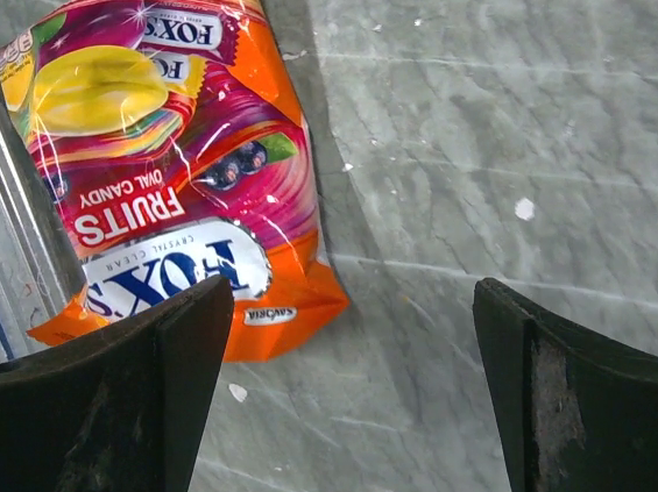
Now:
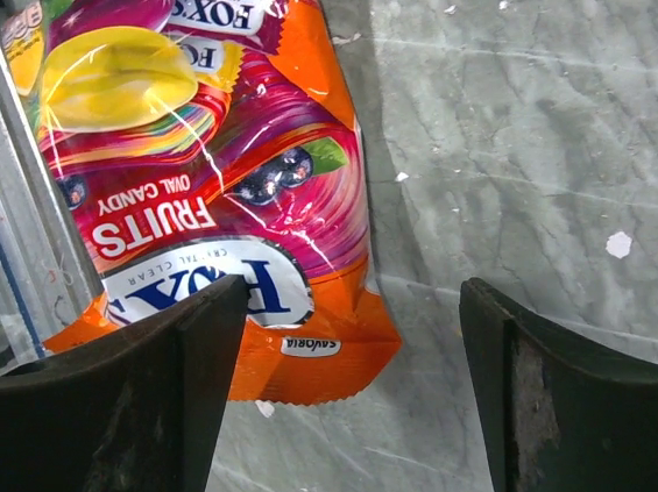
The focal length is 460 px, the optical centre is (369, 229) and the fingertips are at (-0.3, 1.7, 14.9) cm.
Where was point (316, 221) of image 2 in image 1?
[270, 201]
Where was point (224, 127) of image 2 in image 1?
[190, 126]
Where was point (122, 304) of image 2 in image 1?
[100, 288]
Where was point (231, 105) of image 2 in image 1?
[196, 108]
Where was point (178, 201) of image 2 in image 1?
[151, 194]
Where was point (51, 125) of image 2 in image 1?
[39, 130]
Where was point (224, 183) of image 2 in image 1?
[191, 172]
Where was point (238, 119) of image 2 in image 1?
[202, 119]
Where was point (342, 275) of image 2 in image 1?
[294, 245]
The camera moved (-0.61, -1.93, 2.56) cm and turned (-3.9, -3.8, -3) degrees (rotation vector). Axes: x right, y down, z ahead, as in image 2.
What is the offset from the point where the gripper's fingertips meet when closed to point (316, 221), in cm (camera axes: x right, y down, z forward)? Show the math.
In image 1: (270, 201)
Lens distortion: small
Without the rotation = (270, 201) rotated by (3.9, 3.8, 3) degrees = (303, 166)
Shift in y = 166 - 221 = -55 px
Pixels from centre = 166 - 229 = -63 px
Depth = (focal length * move down - pixels from centre * move ahead) / shift = (460 * (-1.93) - (-63) * 2.56) / (-55) = (-887.8 - (-161.28)) / (-55) = -726.52 / (-55) = 13.2 cm
Right of the camera = (x - centre x) * depth / focal length = (316 - 369) * 13.2 / 460 = -1.5 cm
Down from the camera = (y - centre y) * depth / focal length = (221 - 229) * 13.2 / 460 = -0.2 cm
From the fingertips = (right, down, depth) - fingertips = (-1.5, -0.2, 13.2) - (-0.3, 1.7, 14.9) = (-1.2, -1.9, -1.7) cm
Would the fingertips close on that exact spot? no
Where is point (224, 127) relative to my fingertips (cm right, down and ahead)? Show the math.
In image 1: (190, 126)
Lens distortion: small
Without the rotation = (190, 126) rotated by (3.9, 3.8, 3) degrees = (228, 87)
Shift in y = 87 - 127 = -40 px
Pixels from centre = 87 - 229 = -142 px
Depth = (focal length * move down - pixels from centre * move ahead) / shift = (460 * (-1.93) - (-142) * 2.56) / (-40) = (-887.8 - (-363.52)) / (-40) = -524.28 / (-40) = 13.1 cm
Right of the camera = (x - centre x) * depth / focal length = (224 - 369) * 13.1 / 460 = -4.1 cm
Down from the camera = (y - centre y) * depth / focal length = (127 - 229) * 13.1 / 460 = -2.9 cm
From the fingertips = (right, down, depth) - fingertips = (-4.1, -2.9, 13.1) - (-0.3, 1.7, 14.9) = (-3.8, -4.6, -1.8) cm
Would the fingertips close on that exact spot? no
